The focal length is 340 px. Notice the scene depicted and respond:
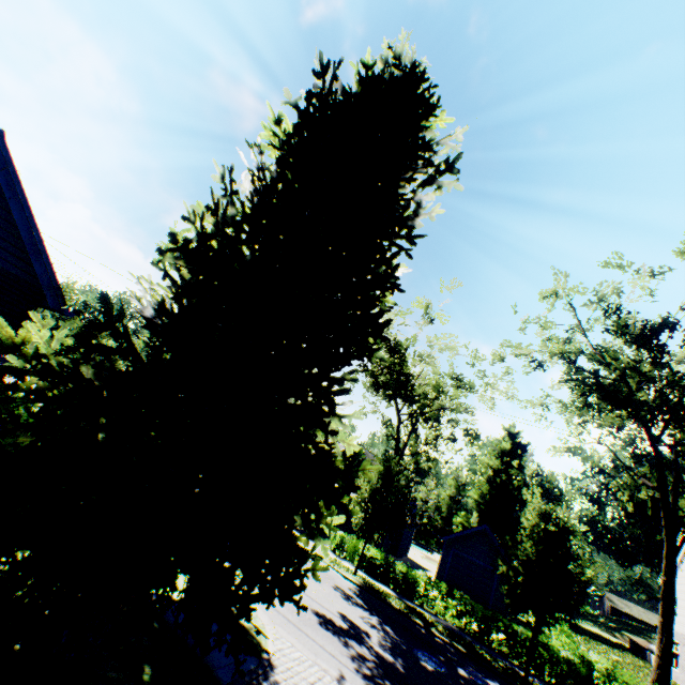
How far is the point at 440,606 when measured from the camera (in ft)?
61.1

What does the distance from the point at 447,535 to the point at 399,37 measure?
3030cm

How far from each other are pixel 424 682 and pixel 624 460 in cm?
7709

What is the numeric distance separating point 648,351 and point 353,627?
62.5 feet

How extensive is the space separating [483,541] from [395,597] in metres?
13.1

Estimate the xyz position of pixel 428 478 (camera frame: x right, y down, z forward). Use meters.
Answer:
(18.14, 28.74, 72.12)

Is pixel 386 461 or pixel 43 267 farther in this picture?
pixel 386 461

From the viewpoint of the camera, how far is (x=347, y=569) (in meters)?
17.9

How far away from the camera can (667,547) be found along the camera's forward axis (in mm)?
18312

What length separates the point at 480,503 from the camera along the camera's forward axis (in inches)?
2227

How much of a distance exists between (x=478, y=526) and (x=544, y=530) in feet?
43.5

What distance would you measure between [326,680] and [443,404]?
55.5 ft

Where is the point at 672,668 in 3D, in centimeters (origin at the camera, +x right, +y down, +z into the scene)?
(2651, 2617, 2750)

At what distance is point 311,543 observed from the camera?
21.0 m

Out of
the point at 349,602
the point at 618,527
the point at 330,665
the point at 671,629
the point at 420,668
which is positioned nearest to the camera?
the point at 330,665

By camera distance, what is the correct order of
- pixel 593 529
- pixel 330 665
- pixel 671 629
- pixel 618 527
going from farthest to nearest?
pixel 593 529
pixel 618 527
pixel 671 629
pixel 330 665

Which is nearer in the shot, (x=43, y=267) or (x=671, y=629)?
(x=43, y=267)

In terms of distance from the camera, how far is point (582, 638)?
32.4 meters

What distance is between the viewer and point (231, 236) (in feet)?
22.7

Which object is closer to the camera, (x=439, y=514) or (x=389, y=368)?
(x=389, y=368)

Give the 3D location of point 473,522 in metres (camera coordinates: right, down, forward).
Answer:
(20.96, 28.83, 54.75)

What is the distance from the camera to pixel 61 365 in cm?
469

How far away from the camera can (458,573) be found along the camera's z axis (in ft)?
86.0
